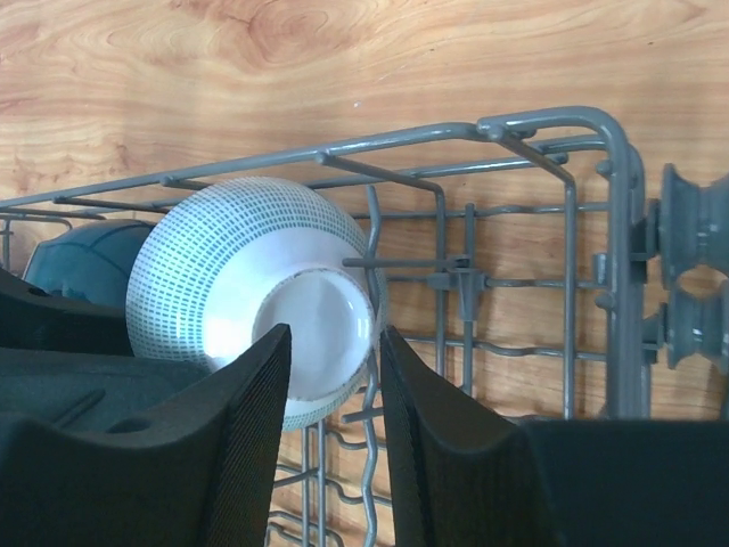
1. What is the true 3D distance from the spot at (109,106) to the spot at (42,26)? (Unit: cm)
14.9 cm.
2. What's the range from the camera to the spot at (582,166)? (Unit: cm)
20.0 cm.
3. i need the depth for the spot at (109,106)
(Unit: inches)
15.4 in.
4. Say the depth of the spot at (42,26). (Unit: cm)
45.1 cm.
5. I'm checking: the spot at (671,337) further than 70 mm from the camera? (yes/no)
Yes.
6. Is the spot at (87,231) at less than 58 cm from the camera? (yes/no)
Yes.
